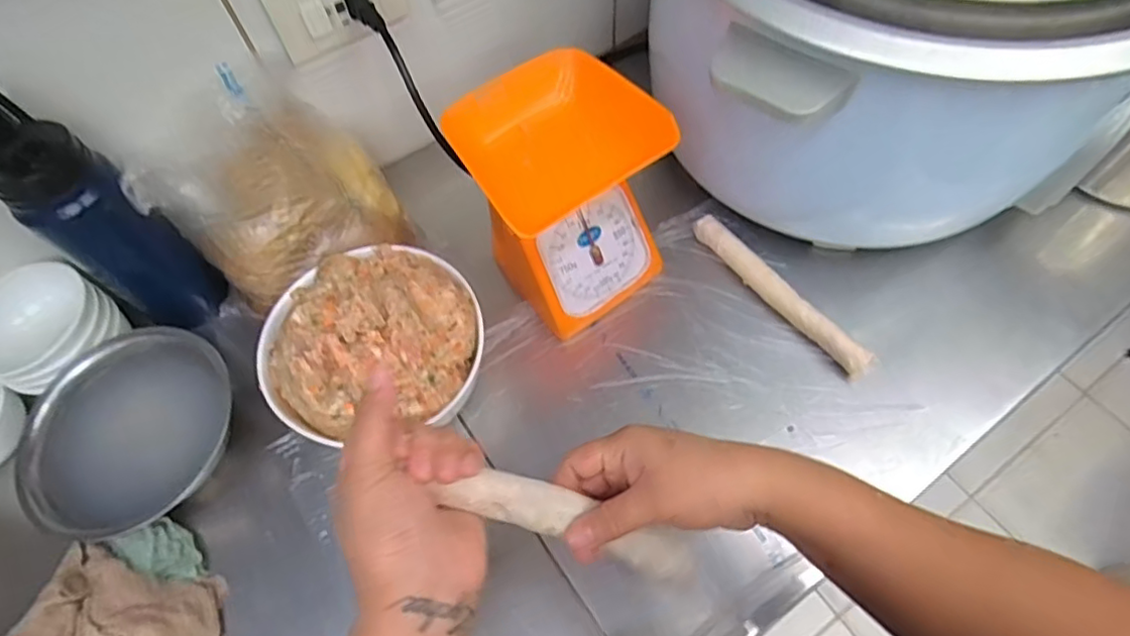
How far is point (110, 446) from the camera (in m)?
0.468
